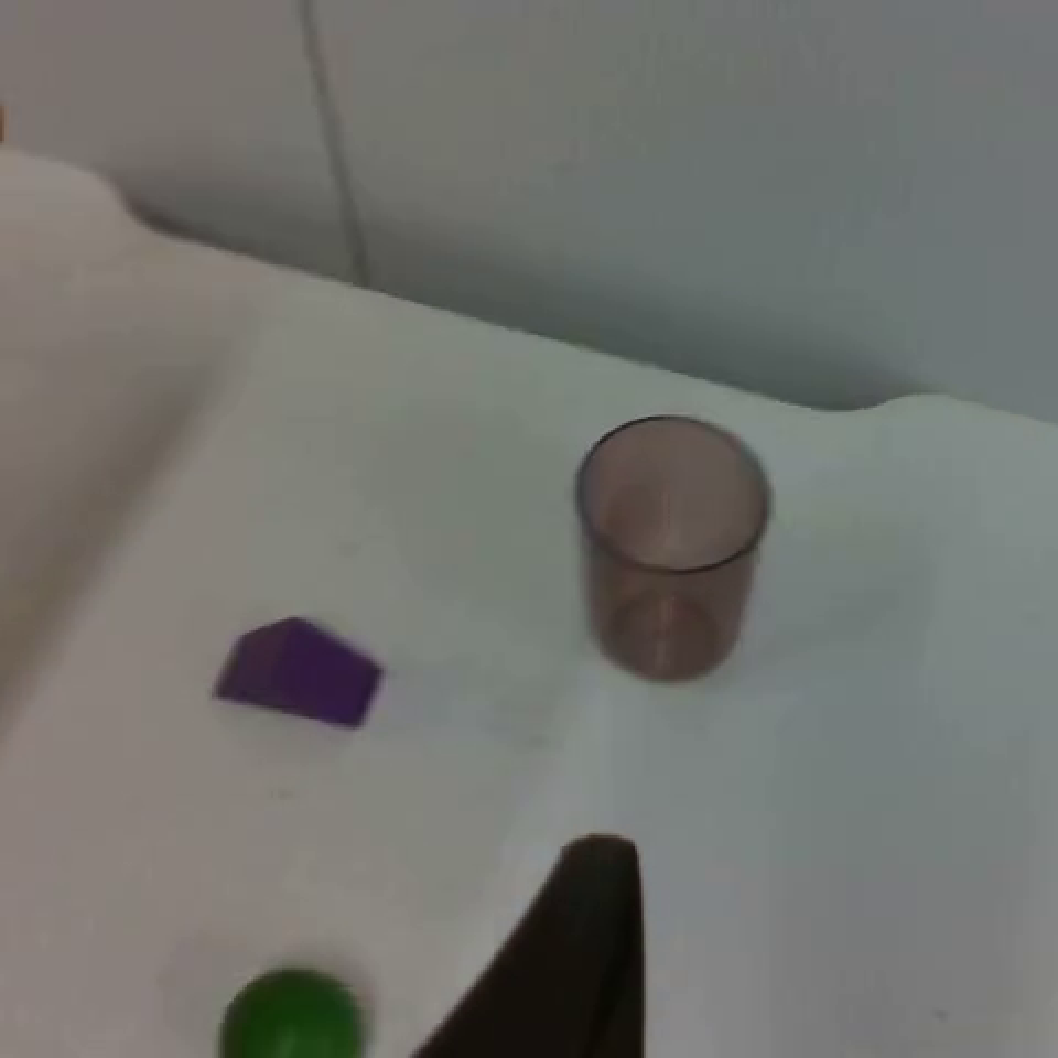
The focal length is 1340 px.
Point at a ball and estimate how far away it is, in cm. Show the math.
Position in the image: (292, 1019)
Opposite edges: (225, 1012), (362, 1012)
Span in the image = 362 - 225 = 137 px
Actual span ~ 4.2 cm
Depth = focal length * actual span / span in the image = 1340 * 4.2 / 137 = 41.1 cm
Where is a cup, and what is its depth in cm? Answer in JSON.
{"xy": [673, 545], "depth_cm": 53.8}
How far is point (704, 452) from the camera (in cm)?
49.9
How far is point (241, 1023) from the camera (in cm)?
42.3
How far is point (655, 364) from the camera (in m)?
0.692
